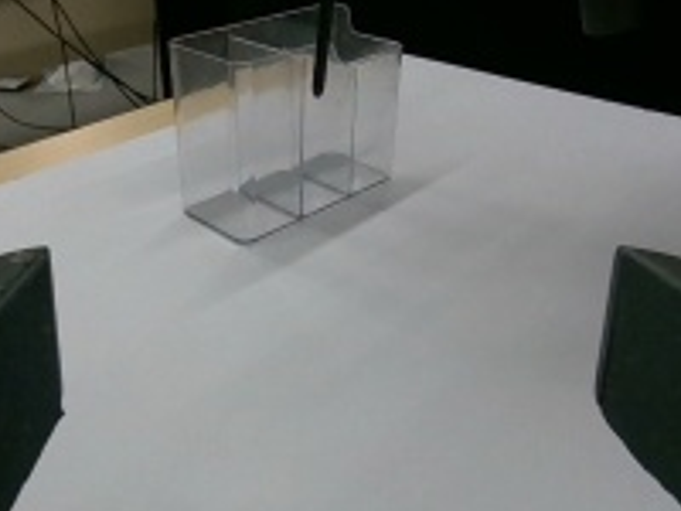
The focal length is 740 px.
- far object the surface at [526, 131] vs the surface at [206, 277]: surface at [526, 131]
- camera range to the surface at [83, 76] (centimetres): 177.8
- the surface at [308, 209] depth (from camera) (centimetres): 42.8
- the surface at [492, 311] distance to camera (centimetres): 35.7
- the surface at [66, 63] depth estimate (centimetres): 161.0
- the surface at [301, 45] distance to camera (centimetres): 43.7
